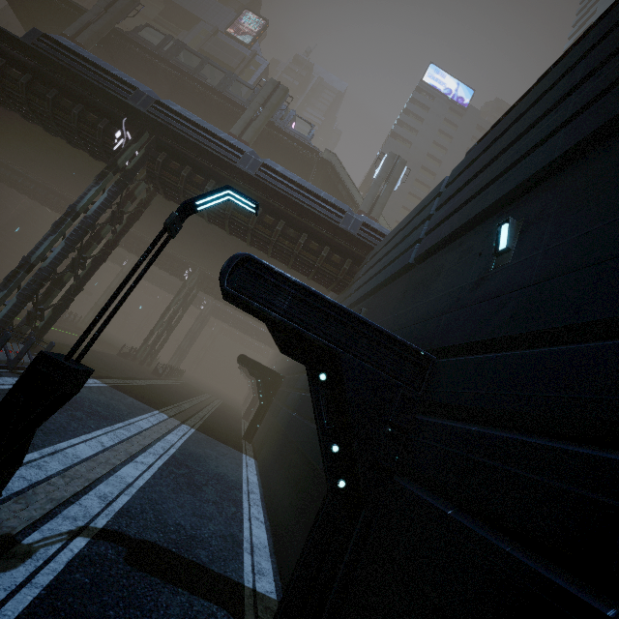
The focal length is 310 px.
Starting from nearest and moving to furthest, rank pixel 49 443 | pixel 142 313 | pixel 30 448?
1. pixel 30 448
2. pixel 49 443
3. pixel 142 313

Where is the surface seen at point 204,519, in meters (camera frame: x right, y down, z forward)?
(-2.55, 5.11, 7.52)

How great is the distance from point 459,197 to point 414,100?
60.2m

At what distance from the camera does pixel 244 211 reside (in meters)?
16.0

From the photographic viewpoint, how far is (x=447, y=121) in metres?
55.6

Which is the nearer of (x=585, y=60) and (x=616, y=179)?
(x=616, y=179)

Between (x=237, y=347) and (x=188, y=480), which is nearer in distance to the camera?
(x=188, y=480)

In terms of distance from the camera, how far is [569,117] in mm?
5059

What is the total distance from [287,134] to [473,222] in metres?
30.7

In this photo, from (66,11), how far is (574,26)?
2559 inches

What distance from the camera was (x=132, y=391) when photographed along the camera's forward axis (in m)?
17.9

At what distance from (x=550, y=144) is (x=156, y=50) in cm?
3997

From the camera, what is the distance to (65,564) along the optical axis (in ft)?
14.1

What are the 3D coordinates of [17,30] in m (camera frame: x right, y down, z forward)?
(-47.76, -45.70, 50.69)

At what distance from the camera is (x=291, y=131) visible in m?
32.5

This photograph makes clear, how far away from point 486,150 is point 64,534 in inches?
464

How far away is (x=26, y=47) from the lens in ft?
47.6

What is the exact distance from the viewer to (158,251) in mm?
4473

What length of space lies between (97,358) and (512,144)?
2655cm

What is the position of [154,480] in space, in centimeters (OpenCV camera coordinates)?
(-412, 453, 821)

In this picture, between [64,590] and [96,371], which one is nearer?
[64,590]

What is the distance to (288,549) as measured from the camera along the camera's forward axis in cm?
702

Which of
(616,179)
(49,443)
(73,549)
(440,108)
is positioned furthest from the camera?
(440,108)
